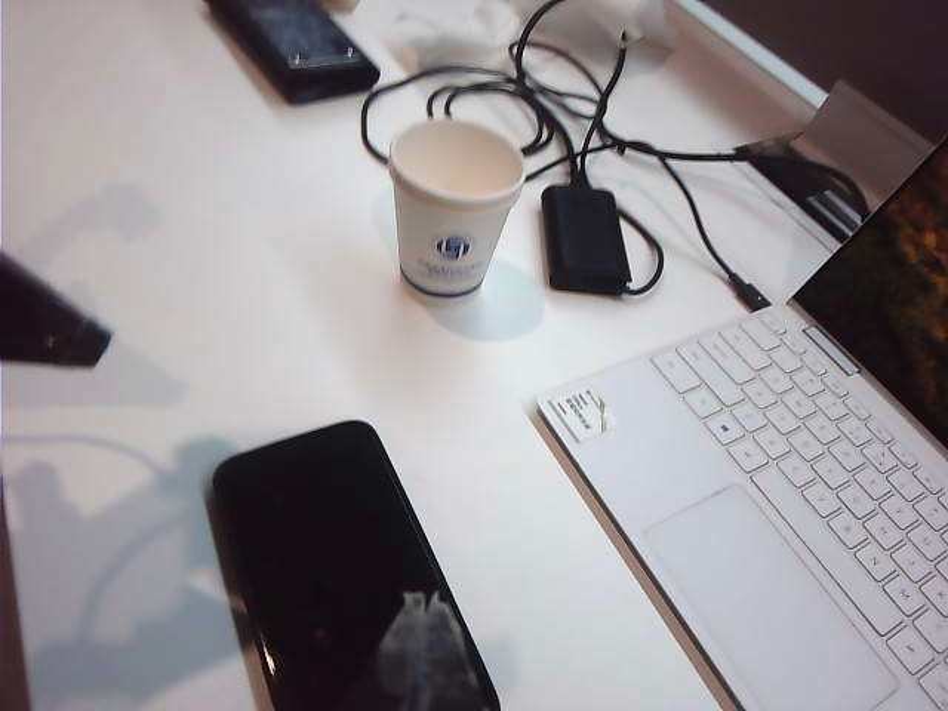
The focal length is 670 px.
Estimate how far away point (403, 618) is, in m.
0.287
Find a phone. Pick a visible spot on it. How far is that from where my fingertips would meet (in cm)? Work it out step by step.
Where the fingertips would meet: pixel (419, 615), depth ~ 9.6 cm
Phone: pixel (342, 569), depth ~ 29.7 cm
Forward = object depth - fingertip depth = 29.7 - 9.6 = 20.1 cm
Right of the fingertips ~ -5.3 cm
Down from the fingertips ~ 5.8 cm
Distance = sqrt(forward**2 + right**2 + down**2) = sqrt(20.1**2 + (-5.3)**2 + 5.8**2) = 21.6 cm
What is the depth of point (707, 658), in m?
0.305
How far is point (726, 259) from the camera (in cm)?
49.3
